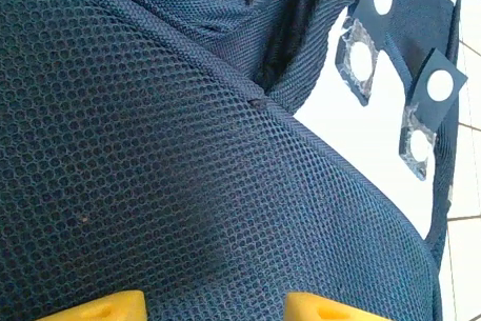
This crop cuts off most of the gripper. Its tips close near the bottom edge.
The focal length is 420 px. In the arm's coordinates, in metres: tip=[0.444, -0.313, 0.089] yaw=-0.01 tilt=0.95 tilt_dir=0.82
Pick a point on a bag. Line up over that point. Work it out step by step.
Bag: at (112, 115)
Spot straight below the gripper: (209, 309)
Gap right in the image ≈ -0.026 m
Gap up in the image ≈ 0.041 m
Image right, in the arm's axes = (cos(yaw), sin(yaw)) = (cos(-0.01), sin(-0.01)) = (1.000, -0.010)
Image up, in the arm's axes = (-sin(yaw), cos(yaw)) = (0.010, 1.000)
Move = gap right * image right + gap up * image up = -0.026 * (1.000, -0.010) + 0.041 * (0.010, 1.000) = (-0.026, 0.041) m
New position = tip + move = (0.444, -0.313) + (-0.026, 0.041) = (0.418, -0.272) m
Distance to move = sqrt((-0.026)^2 + 0.041^2) = 0.049 m
Lined up before moving (within 0.02 m)? 0.049 >= 0.02, so no
